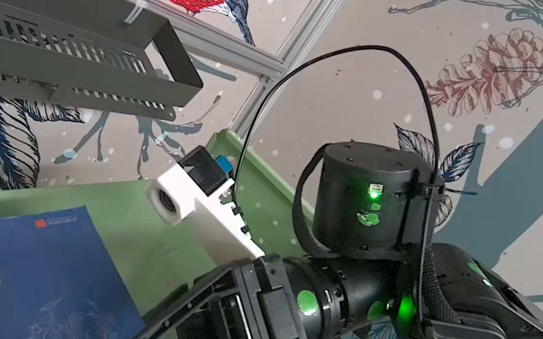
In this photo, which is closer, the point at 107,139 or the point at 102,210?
the point at 102,210

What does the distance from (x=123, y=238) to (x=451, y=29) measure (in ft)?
2.179

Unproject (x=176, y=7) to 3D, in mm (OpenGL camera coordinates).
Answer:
(-151, 235, -647)

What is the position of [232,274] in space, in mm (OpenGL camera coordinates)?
(-24, -56, -240)

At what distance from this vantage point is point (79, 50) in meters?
0.466

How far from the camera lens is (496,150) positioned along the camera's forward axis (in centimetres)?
77.5

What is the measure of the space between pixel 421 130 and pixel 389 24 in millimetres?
193

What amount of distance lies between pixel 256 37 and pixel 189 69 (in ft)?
1.043

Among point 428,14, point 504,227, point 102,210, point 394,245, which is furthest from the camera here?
point 428,14

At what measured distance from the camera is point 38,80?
1.143 ft

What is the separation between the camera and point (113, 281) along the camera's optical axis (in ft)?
0.926

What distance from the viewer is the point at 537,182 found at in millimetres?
751

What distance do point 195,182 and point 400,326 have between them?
6.58 inches

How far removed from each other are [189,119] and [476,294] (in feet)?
2.109

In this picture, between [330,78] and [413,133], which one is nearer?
[413,133]

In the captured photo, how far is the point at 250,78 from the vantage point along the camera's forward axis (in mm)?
913

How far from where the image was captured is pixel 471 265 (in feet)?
1.139

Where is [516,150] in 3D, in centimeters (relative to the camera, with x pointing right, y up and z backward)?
(36.1, 2.6, -76.2)

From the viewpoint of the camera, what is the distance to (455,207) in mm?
799

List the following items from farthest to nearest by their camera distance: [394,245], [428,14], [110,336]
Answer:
[428,14], [394,245], [110,336]

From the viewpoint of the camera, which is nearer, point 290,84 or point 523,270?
point 523,270

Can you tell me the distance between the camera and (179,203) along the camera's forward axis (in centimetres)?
27.6

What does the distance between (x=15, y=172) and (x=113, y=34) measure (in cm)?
26.4
